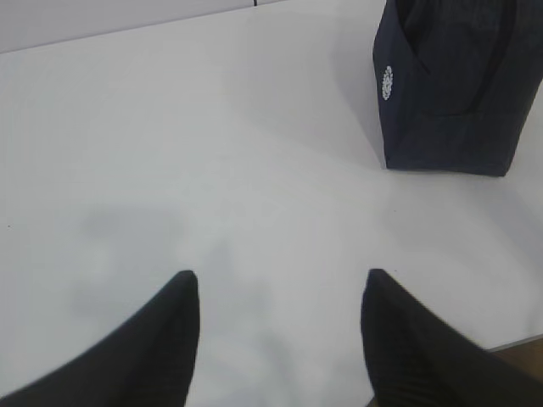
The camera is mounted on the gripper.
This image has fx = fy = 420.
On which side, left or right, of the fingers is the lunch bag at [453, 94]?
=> Pretty sure it's right.
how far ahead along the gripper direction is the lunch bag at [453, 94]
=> About 26.7 cm, forward only.
